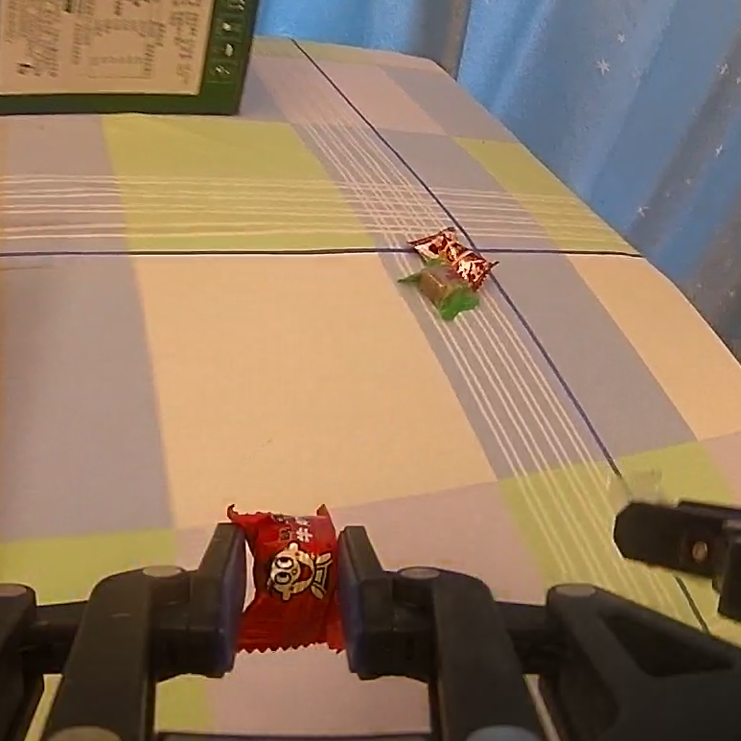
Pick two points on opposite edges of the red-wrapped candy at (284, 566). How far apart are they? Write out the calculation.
Actual size ≈ 2.9 cm
Endpoints: (281, 514), (290, 648)
Size in pixels = √((290 - 281)² + (648 - 514)²) = 134 px
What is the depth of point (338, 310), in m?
0.380
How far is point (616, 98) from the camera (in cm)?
80.4
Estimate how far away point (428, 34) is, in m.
0.759
